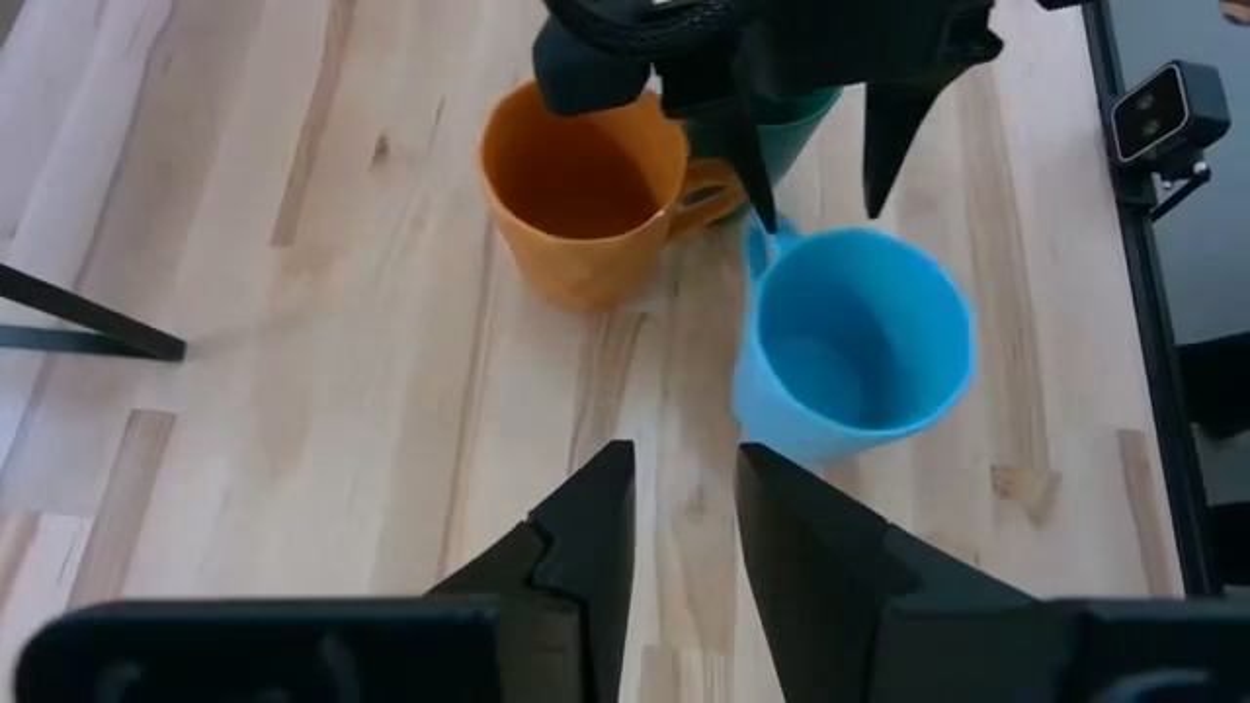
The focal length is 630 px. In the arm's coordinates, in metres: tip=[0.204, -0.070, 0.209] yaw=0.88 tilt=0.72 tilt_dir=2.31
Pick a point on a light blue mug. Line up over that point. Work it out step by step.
Light blue mug: at (856, 352)
Going straight down, the gripper lands at: (601, 549)
Error right in the picture ≈ 0.124 m
Error up in the picture ≈ 0.093 m
Picture right, in the arm's axes = (cos(yaw), sin(yaw)) = (cos(0.88), sin(0.88)) = (0.637, 0.771)
Picture up, in the arm's axes = (-sin(yaw), cos(yaw)) = (-0.771, 0.637)
Move = error right × picture right + error up × picture up = 0.124 × (0.637, 0.771) + 0.093 × (-0.771, 0.637) = (0.007, 0.155) m
Goal = tip + move = (0.204, -0.070) + (0.007, 0.155) = (0.211, 0.085) m
Distance to move = √(0.007² + 0.155²) = 0.155 m
Lined up to begin with (within 0.02 m)? 0.155 ≥ 0.02, so no
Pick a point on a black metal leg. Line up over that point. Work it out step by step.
Black metal leg: at (120, 338)
Going straight down, the gripper lands at: (601, 549)
Error right in the picture ≈ -0.218 m
Error up in the picture ≈ 0.085 m
Picture right, in the arm's axes = (cos(yaw), sin(yaw)) = (cos(0.88), sin(0.88)) = (0.637, 0.771)
Picture up, in the arm's axes = (-sin(yaw), cos(yaw)) = (-0.771, 0.637)
Move = error right × picture right + error up × picture up = -0.218 × (0.637, 0.771) + 0.085 × (-0.771, 0.637) = (-0.204, -0.114) m
Goal = tip + move = (0.204, -0.070) + (-0.204, -0.114) = (0.000, -0.184) m
Distance to move = √((-0.204)² + (-0.114)²) = 0.234 m
Lined up to begin with (within 0.02 m)? 0.234 ≥ 0.02, so no
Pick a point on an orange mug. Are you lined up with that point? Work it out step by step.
Orange mug: at (588, 174)
Going straight down, the gripper lands at: (601, 549)
Error right in the picture ≈ -0.012 m
Error up in the picture ≈ 0.187 m
Picture right, in the arm's axes = (cos(yaw), sin(yaw)) = (cos(0.88), sin(0.88)) = (0.637, 0.771)
Picture up, in the arm's axes = (-sin(yaw), cos(yaw)) = (-0.771, 0.637)
Move = error right × picture right + error up × picture up = -0.012 × (0.637, 0.771) + 0.187 × (-0.771, 0.637) = (-0.152, 0.110) m
Goal = tip + move = (0.204, -0.070) + (-0.152, 0.110) = (0.052, 0.040) m
Distance to move = √((-0.152)² + 0.110²) = 0.188 m
Lined up (within 0.02 m)? 0.188 ≥ 0.02, so no
